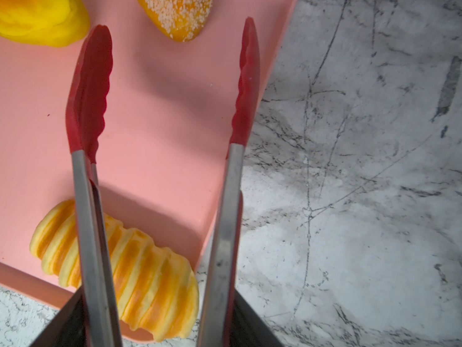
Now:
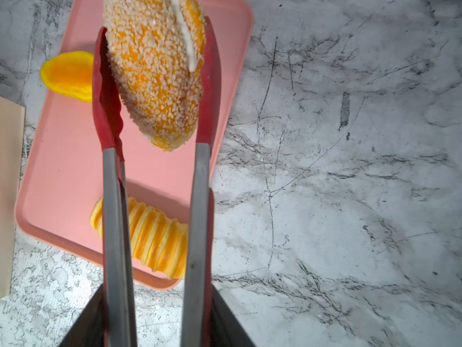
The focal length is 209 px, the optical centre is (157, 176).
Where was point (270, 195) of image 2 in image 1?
[310, 215]
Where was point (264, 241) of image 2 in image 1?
[293, 279]
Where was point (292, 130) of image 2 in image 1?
[359, 116]
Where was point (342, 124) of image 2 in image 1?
[440, 111]
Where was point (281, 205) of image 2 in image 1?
[324, 230]
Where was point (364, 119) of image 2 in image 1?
out of view
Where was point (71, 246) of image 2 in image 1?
[9, 277]
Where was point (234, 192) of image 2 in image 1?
[258, 208]
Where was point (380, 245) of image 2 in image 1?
[452, 290]
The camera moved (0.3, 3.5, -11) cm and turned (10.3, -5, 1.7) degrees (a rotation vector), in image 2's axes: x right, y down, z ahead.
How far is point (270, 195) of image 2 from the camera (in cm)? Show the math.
In image 1: (310, 215)
Lens distortion: small
Without the rotation = (310, 215) rotated by (-10.3, 5, -1.7) degrees = (351, 255)
Parallax in x = 351 - 270 = 81 px
Pixels from centre = 351 - 157 = 194 px
Depth = (focal length * move right - pixels from centre * move ahead) / parallax = (209 * 0.3 - 194 * (-11)) / 81 = (62.7 - (-2134)) / 81 = 2196.7 / 81 = 27.1 cm
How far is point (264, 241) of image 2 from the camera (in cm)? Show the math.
In image 1: (293, 279)
Lens distortion: small, but non-square pixels can throw off triangulation
Depth by eye ~ 26.9 cm
